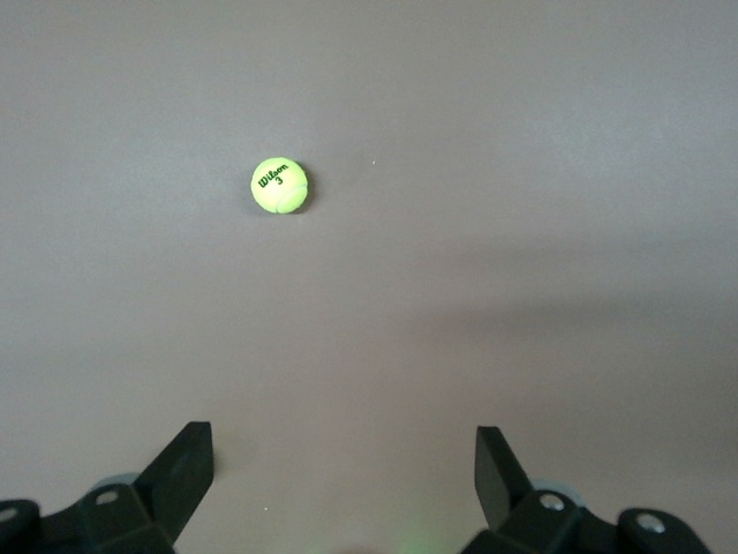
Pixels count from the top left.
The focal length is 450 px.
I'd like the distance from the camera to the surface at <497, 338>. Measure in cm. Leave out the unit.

62.5

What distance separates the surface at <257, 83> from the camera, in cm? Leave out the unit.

56.7

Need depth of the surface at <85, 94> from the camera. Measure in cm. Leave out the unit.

56.8

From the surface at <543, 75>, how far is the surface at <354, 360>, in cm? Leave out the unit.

45.1

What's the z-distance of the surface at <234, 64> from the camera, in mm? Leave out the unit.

563

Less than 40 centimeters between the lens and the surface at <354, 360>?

No.

